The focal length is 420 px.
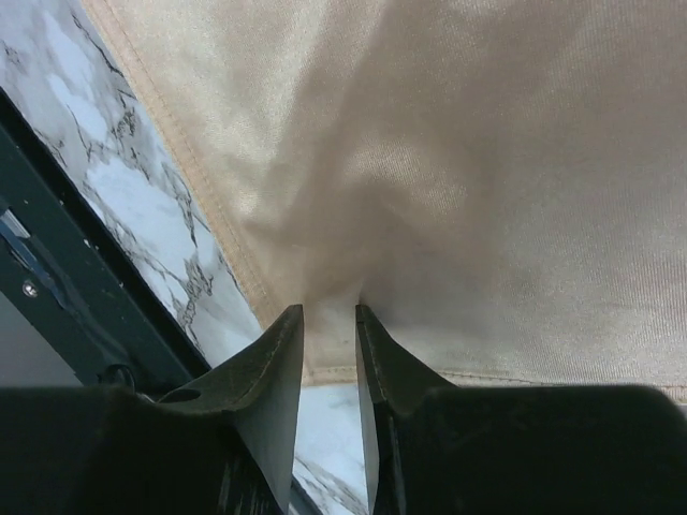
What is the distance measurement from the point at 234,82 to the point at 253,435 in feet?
0.316

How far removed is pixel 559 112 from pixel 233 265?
0.117 m

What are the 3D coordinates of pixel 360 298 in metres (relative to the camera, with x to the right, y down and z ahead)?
(0.005, 0.014, 0.148)

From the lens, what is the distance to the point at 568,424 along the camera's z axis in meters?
0.032

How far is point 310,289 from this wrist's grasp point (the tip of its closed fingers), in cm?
1.3

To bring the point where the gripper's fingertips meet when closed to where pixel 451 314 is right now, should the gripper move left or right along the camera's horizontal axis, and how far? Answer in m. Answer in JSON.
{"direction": "right", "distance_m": 0.040}

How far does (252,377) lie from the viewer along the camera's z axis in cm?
8.4

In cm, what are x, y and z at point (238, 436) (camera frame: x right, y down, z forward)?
(-1.6, 2.6, 6.1)

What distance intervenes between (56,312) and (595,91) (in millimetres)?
290

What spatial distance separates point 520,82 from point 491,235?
4.0 cm

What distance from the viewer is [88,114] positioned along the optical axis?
0.500 feet

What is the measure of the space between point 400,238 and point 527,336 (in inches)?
1.92

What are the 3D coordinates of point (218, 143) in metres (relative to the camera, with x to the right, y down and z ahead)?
(-0.041, -0.037, 0.135)

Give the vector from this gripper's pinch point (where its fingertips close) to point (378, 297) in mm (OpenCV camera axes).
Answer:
(17, -7, -5)

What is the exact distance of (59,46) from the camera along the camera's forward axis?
14.0 centimetres

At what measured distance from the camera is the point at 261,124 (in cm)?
12.5

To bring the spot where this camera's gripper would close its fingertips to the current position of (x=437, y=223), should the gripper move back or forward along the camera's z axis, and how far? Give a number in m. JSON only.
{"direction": "back", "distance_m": 0.029}

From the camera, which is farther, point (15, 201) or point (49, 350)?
point (49, 350)

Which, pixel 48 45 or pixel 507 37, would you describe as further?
pixel 48 45

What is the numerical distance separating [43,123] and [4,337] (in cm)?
23.1

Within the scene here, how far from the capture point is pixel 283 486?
10.3 centimetres

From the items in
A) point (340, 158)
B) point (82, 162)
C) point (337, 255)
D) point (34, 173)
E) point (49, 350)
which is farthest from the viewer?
point (49, 350)

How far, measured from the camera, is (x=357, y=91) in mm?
108

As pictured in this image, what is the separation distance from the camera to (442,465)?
1.39 inches

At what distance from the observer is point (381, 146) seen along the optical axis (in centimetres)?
11.4

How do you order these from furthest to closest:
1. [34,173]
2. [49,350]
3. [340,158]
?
[49,350]
[34,173]
[340,158]

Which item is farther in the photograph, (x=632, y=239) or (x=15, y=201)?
(x=15, y=201)
